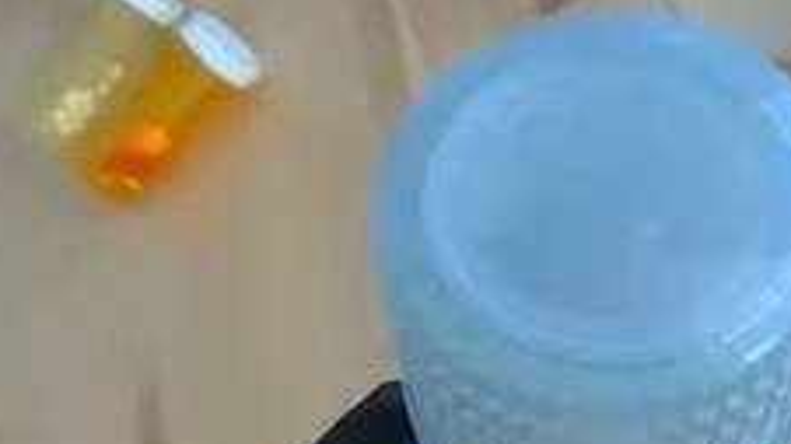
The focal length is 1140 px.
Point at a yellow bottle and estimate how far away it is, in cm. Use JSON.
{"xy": [204, 78], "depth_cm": 35.1}
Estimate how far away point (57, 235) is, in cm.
37.4
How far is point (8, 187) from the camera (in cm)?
39.0
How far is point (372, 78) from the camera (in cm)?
34.0
